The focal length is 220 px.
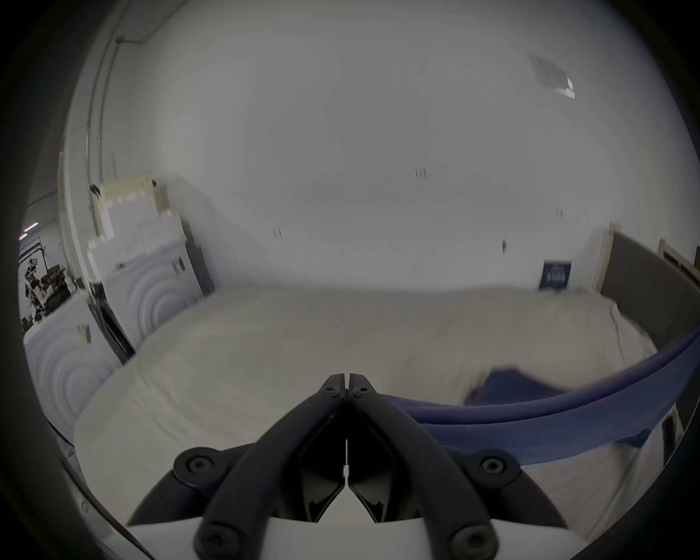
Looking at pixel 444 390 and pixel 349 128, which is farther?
pixel 349 128

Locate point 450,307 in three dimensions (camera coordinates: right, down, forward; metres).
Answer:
(0.347, 0.093, 0.687)

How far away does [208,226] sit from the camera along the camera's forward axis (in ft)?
3.462

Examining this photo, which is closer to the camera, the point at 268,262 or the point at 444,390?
the point at 444,390

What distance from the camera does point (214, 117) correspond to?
0.755 meters

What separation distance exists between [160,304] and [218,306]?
0.377 meters

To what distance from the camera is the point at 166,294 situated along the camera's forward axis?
86.4 cm

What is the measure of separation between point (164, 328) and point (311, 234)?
820 mm

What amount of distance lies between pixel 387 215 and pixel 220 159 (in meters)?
0.889

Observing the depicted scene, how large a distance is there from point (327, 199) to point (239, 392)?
0.742 meters

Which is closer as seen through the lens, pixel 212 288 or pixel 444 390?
pixel 444 390

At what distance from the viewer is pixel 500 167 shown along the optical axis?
1.950 feet

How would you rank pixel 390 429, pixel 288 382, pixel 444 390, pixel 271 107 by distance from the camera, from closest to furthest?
pixel 390 429 < pixel 444 390 < pixel 288 382 < pixel 271 107

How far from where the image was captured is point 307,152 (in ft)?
2.495

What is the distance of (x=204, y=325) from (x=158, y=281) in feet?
1.478

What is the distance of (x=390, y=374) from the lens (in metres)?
0.471

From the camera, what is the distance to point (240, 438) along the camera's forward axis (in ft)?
1.077

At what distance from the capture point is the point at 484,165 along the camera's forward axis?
0.613 m

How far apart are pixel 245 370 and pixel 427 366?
0.479m

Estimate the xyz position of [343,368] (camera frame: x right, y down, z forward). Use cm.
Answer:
(-1.6, 22.0, 50.6)

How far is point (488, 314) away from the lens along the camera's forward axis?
0.614 m

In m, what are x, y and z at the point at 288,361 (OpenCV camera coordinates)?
(-0.169, 0.222, 0.544)

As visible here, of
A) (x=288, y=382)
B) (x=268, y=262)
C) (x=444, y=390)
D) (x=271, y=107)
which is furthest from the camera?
(x=268, y=262)
